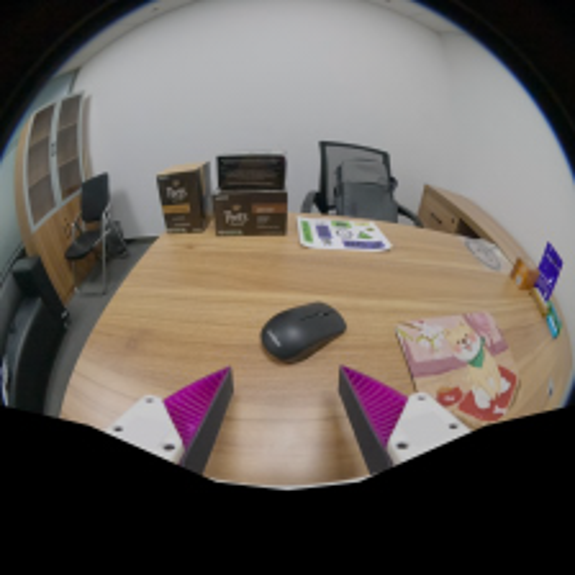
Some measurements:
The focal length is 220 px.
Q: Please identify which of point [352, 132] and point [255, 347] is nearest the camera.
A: point [255, 347]
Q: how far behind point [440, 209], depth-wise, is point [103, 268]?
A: about 251 mm
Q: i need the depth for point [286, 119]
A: about 1206 mm
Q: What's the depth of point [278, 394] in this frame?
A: about 218 mm
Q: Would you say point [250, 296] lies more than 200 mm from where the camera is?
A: yep
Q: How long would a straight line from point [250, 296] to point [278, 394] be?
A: about 152 mm
